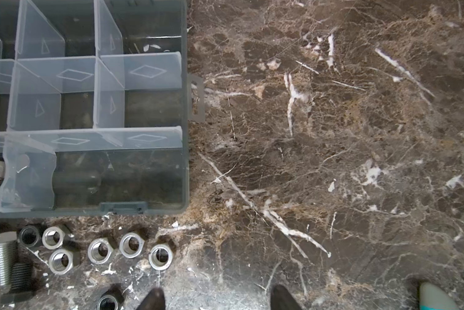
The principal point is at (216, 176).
Q1. If the gripper's fingertips are the origin and the axes are the camera's (x right, y down, z forward), what are the silver screw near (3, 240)'s coordinates in millimetres?
A1. (-206, 4, 105)

Q2. Estimate the offset from the camera to the small silver nut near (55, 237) in millimetres, expressed along x right, y down, z forward.
A2. (-173, 57, 220)

